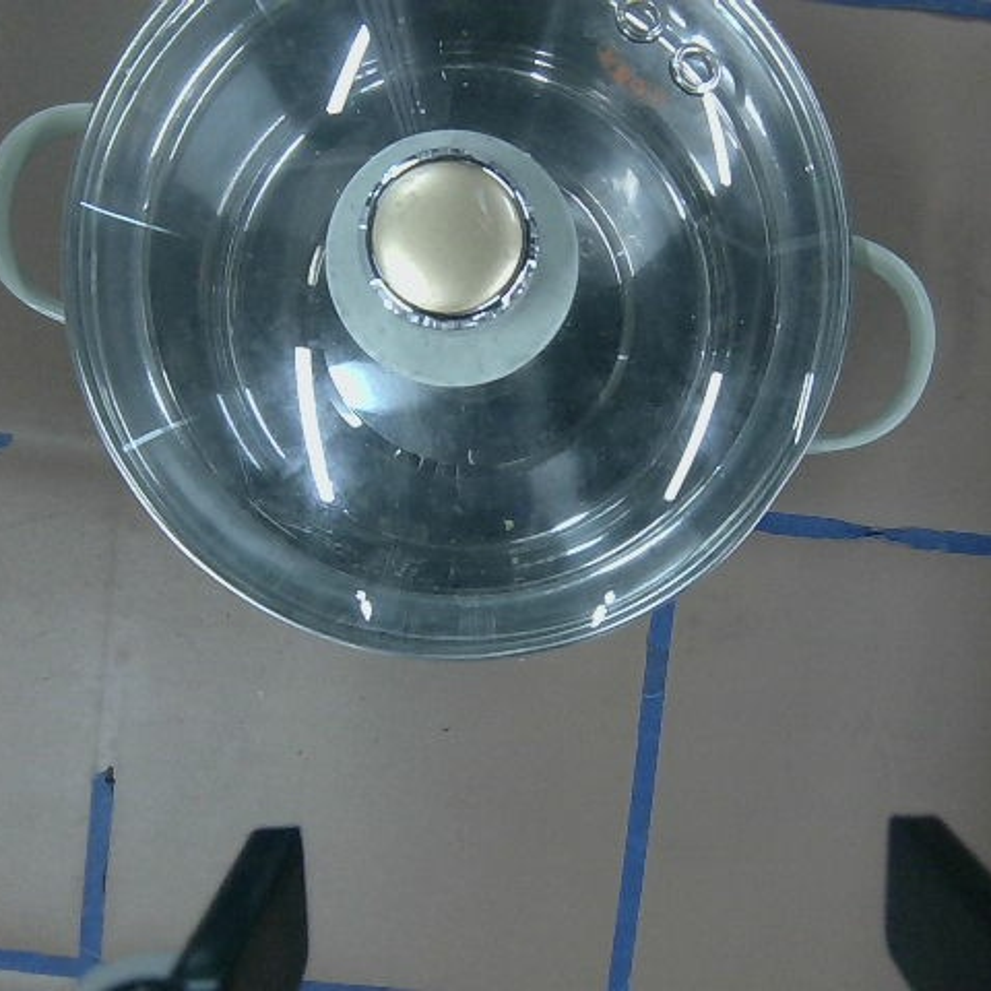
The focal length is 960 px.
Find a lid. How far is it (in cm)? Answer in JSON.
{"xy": [457, 294], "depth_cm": 23.9}
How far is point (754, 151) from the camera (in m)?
0.308
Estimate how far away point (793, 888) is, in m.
0.442
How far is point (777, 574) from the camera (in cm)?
43.5
